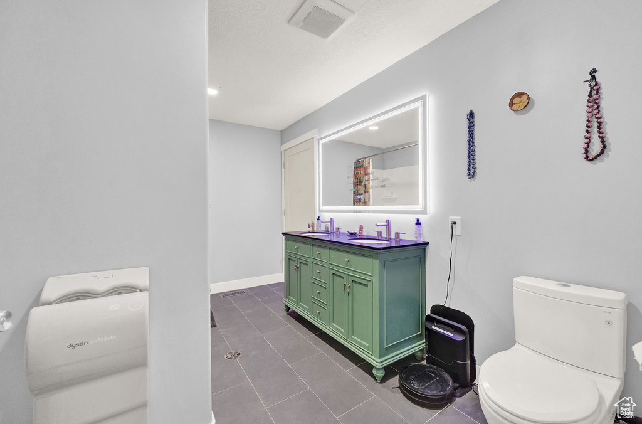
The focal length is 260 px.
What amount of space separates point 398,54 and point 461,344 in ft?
7.55

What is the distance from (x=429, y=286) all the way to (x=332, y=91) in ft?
7.50

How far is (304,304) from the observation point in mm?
2789

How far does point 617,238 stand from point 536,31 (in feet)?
4.03

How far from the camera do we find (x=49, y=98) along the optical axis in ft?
3.32

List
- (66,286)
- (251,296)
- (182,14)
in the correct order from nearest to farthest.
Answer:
(66,286), (182,14), (251,296)

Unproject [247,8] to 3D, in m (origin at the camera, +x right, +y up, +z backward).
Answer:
(-0.49, 1.35, -1.76)

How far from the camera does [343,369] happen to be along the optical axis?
2.01m

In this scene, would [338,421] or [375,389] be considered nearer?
[338,421]

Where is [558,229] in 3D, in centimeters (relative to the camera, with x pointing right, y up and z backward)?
(133, -10, -148)

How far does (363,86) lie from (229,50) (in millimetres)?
1330

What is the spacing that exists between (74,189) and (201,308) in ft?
2.36

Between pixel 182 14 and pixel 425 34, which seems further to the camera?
pixel 425 34

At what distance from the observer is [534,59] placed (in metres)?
1.56

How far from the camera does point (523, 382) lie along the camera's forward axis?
116cm

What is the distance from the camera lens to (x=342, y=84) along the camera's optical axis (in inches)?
112

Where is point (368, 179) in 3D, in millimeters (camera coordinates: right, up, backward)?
(499, 341, -2791)

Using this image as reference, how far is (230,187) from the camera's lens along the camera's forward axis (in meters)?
4.06

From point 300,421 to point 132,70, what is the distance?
198cm

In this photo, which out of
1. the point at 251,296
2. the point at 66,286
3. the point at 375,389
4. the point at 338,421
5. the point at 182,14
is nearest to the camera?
the point at 66,286

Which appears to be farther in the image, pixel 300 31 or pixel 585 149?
pixel 300 31

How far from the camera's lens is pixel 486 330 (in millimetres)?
1798

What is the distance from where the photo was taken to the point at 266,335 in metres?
2.55
